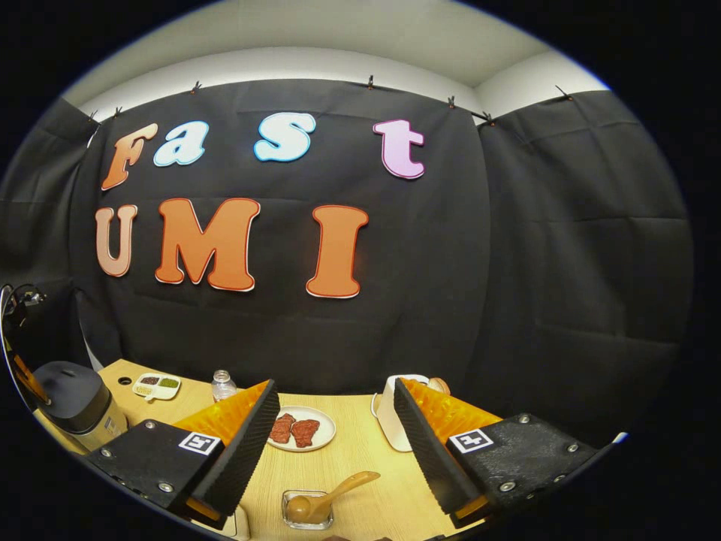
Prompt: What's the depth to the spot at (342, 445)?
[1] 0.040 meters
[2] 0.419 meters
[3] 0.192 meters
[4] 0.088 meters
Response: 2

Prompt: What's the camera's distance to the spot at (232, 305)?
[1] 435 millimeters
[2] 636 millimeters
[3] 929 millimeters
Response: 2

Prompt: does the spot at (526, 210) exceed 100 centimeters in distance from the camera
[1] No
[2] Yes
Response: 1

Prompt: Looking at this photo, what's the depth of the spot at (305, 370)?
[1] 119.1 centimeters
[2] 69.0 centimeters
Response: 2

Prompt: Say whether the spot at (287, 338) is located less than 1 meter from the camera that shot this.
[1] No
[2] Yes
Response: 2

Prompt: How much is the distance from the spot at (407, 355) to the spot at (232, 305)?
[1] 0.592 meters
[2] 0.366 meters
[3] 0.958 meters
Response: 1

